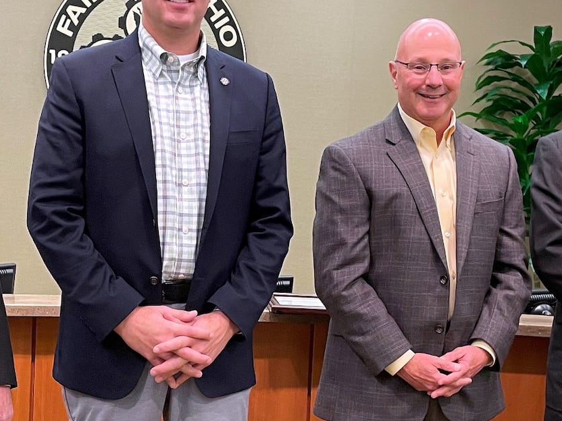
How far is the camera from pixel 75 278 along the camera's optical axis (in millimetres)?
1862

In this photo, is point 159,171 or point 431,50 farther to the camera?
point 431,50

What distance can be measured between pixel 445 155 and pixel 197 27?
78cm

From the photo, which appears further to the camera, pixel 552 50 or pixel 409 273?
pixel 552 50

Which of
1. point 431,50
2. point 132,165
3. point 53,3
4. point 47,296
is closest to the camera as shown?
point 132,165

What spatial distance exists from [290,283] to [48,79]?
2132 mm

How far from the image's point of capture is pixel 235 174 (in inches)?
78.4

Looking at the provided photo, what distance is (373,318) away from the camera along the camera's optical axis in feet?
7.15

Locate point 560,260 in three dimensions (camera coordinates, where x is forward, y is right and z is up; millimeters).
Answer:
(2392, 760, -135)

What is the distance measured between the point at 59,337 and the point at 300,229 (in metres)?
2.96

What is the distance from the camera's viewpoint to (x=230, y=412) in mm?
1994

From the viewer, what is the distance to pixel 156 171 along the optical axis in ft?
6.35

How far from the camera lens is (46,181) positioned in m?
1.90

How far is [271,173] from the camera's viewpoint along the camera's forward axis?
81.7 inches

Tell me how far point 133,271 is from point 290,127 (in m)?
3.00

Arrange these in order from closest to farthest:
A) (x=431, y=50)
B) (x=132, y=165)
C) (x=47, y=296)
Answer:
(x=132, y=165) → (x=431, y=50) → (x=47, y=296)

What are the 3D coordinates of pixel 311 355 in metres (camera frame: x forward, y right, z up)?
(2.69, 0.09, -0.45)

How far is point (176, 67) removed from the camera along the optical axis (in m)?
2.02

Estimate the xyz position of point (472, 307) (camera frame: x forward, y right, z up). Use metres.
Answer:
(2.26, 0.49, -0.25)

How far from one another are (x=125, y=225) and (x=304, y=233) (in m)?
3.00

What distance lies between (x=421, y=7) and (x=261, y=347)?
292 centimetres

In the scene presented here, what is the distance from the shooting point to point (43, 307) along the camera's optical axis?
254cm
